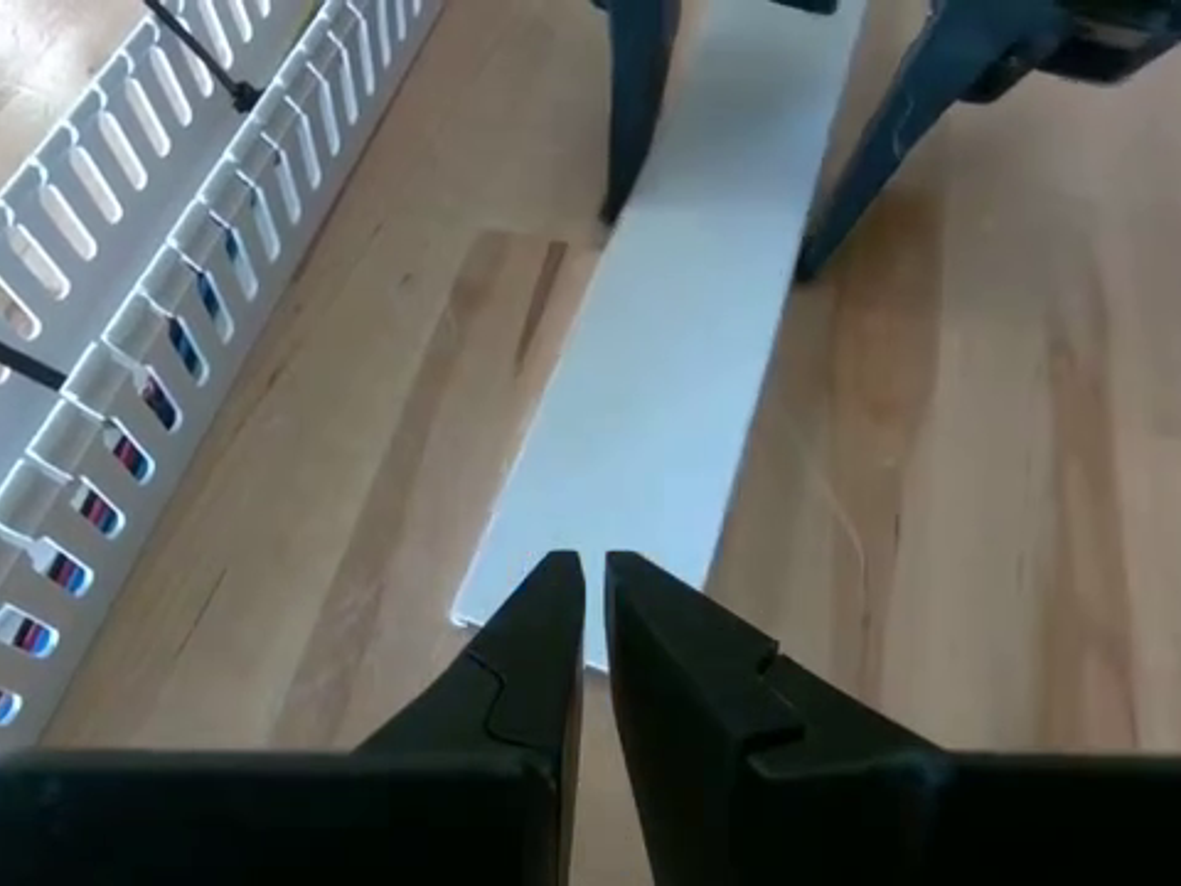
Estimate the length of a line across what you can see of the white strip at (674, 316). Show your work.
Real size: about 5.3 cm
Opposite edges: (593, 283), (768, 354)
Size in pixels = sqrt((768 - 593)^2 + (354 - 283)^2) = 189 px
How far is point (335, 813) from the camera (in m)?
0.035
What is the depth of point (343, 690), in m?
0.177
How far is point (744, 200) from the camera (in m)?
0.245
